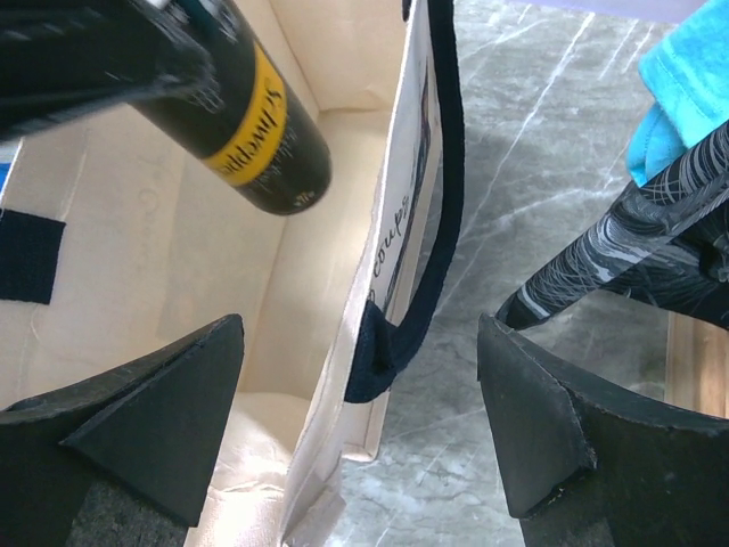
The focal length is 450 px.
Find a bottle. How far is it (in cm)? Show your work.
Pixel: (246, 125)
Opposite edges: (180, 143), (281, 76)
Apparent span = √((281 − 180)² + (143 − 76)²) = 121 px
Actual span ≈ 5.1 cm
Distance from the camera = focal length × actual span / apparent span = 450 × 5.1 / 121 = 19.0 cm
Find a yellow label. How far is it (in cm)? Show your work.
Pixel: (242, 160)
Opposite edges: (228, 182), (276, 73)
Apparent span = √((276 − 228)² + (182 − 73)²) = 119 px
Actual span ≈ 5.3 cm
Distance from the camera = focal length × actual span / apparent span = 450 × 5.3 / 119 = 20.0 cm
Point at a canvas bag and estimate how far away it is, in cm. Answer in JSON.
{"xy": [165, 253], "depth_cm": 28.1}
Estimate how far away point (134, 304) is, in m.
0.252
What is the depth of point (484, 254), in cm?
41.7
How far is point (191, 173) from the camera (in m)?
0.304
